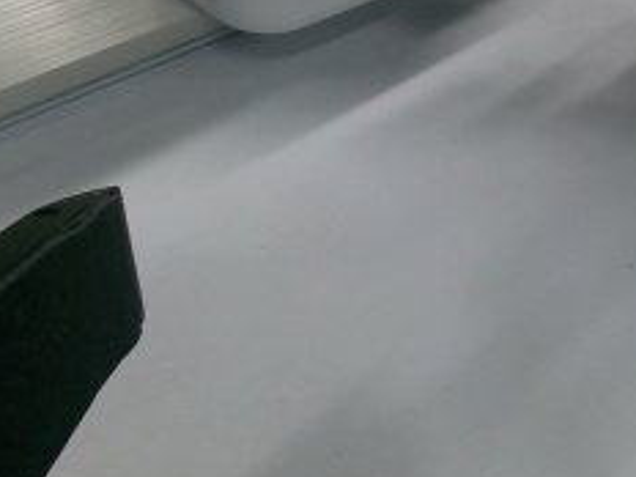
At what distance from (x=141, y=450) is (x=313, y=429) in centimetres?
4.0

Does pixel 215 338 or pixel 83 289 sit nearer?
pixel 83 289

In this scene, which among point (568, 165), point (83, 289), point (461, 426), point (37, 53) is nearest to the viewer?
point (83, 289)

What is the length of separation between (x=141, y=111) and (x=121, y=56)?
2.1 centimetres

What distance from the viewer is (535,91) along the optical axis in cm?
22.1

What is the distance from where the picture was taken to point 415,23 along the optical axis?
0.822 feet

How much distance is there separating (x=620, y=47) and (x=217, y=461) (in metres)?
0.222

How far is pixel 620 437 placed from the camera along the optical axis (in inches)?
5.43

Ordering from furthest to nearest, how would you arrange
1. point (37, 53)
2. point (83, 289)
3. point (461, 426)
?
point (37, 53) → point (461, 426) → point (83, 289)

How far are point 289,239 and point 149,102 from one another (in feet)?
0.273

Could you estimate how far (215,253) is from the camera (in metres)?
0.178

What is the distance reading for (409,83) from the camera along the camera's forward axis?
0.740ft

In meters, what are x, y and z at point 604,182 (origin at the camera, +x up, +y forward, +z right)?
(0.019, 0.191, 0.096)

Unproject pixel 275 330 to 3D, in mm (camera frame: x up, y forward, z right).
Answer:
(-24, 161, -11)

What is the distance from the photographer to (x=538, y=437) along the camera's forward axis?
0.456ft

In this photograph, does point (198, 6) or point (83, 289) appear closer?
point (83, 289)

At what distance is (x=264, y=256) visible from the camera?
0.177m

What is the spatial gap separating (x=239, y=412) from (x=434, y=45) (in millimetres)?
167

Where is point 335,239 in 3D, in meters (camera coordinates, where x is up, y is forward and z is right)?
(0.000, 0.180, 0.006)

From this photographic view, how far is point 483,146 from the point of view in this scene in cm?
20.3

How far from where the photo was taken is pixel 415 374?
0.151 m

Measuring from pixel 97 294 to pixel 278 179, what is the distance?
0.118 m

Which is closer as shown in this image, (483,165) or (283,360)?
(283,360)
